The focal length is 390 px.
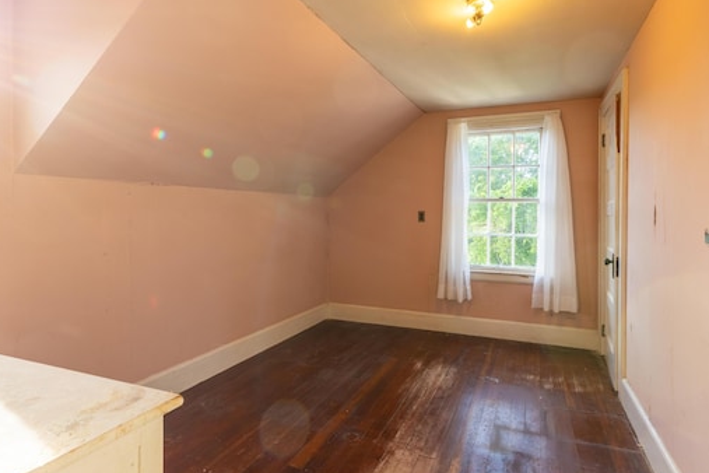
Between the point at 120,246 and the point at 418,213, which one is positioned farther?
the point at 418,213

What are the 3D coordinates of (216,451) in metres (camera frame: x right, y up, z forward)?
(-0.70, -1.10, 2.09)

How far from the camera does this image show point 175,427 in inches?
91.3

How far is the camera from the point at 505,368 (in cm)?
307

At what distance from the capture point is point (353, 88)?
289 centimetres

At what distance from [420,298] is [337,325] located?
95cm

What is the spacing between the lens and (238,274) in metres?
3.32

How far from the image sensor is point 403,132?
4.12m

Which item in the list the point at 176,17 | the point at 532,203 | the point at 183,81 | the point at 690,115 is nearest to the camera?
the point at 690,115

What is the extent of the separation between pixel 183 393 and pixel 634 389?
2.88 m

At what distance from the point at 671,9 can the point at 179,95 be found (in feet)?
7.92

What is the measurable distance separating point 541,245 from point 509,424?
1803 mm

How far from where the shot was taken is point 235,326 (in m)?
3.29

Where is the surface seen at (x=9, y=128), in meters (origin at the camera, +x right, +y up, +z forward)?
(-1.61, 0.51, 1.95)

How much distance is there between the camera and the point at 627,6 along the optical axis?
1886 mm

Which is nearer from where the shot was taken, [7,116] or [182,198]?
[7,116]

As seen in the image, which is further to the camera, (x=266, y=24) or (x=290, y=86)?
(x=290, y=86)

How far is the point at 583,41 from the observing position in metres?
2.28

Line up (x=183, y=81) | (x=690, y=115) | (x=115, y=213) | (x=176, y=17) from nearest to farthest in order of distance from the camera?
1. (x=690, y=115)
2. (x=176, y=17)
3. (x=183, y=81)
4. (x=115, y=213)

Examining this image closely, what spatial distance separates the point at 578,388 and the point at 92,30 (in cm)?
349

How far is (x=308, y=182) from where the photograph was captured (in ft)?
13.0

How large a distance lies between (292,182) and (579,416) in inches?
115

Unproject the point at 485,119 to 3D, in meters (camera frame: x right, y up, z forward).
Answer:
(1.30, 1.15, 3.72)
